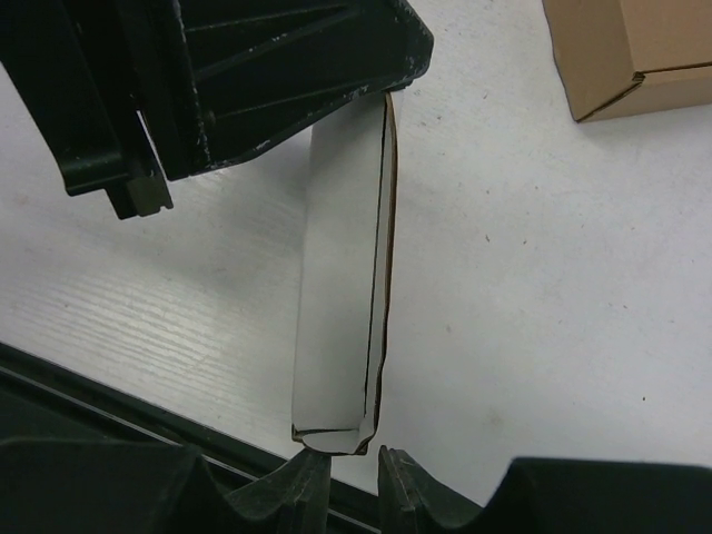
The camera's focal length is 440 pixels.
**Question:** Please tell me the depth of point (83, 148) as seen from the camera. Give it in cm.
**Answer:** 7.2 cm.

**Question:** Please tell me the depth of point (582, 25) as seen from the camera. Give it in cm.
**Answer:** 21.7 cm.

**Question:** Please tell me the depth of point (320, 63) as seen from the camera. Give it in cm.
**Answer:** 10.8 cm.

**Question:** Please tell me the depth of point (570, 418) as seen from the camera. Give it in cm.
**Answer:** 23.8 cm.

**Question:** Please tell me the depth of point (475, 36) as seen from the camera. Give it in cm.
**Answer:** 24.1 cm.

